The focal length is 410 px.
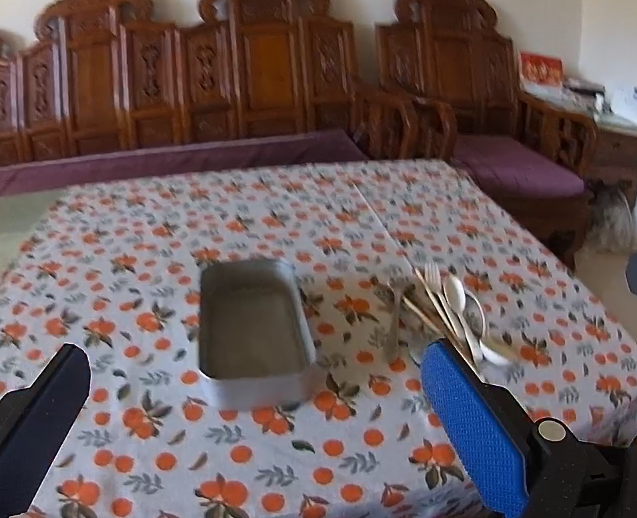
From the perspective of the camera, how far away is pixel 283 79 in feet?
4.854

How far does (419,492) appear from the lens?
339 millimetres

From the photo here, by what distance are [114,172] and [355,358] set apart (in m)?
1.126

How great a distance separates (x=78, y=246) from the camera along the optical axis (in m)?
0.651

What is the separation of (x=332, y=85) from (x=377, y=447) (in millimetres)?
1437

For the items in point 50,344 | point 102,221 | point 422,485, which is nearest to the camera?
point 422,485

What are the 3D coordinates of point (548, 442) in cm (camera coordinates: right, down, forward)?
(5.1, 4.0, 7.2)

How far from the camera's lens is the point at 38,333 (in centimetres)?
46.4

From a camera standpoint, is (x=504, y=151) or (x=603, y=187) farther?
(x=603, y=187)

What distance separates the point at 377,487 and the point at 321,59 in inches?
59.56

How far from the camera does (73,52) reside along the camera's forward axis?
4.136 ft

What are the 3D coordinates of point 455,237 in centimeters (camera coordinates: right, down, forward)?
(25.3, -3.6, 72.7)

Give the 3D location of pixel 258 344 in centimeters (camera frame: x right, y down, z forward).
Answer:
(-7.1, 10.5, 49.0)

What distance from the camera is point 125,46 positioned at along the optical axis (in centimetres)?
130.4

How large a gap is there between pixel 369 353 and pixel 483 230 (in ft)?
1.317

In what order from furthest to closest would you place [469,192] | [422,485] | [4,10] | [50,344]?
1. [4,10]
2. [469,192]
3. [50,344]
4. [422,485]

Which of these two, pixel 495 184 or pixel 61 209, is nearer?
pixel 61 209

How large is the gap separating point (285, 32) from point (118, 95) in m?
0.706

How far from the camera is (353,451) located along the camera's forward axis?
1.228 feet

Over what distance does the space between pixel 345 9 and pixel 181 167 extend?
94.7 cm

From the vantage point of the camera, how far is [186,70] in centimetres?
139.4

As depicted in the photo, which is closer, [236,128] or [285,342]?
[285,342]

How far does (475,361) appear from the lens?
0.471 metres
